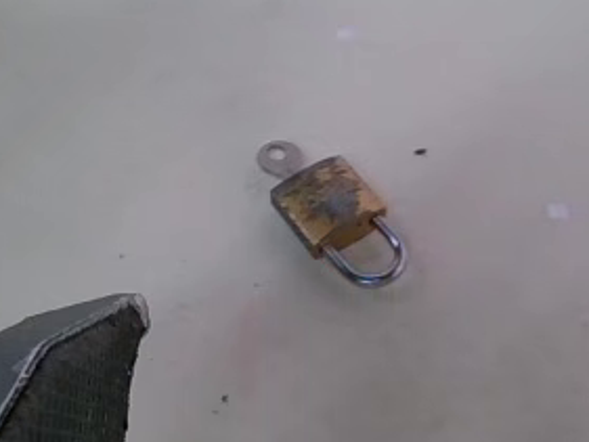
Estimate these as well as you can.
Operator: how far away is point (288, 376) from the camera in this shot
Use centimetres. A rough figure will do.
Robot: 20 cm
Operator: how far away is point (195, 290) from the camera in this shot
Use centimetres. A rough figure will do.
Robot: 22 cm
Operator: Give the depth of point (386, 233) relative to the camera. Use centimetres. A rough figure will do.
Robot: 22 cm
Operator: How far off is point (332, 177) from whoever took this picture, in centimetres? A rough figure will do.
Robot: 22 cm
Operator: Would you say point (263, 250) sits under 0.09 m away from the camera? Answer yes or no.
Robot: no
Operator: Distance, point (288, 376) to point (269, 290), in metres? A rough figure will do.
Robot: 0.03 m
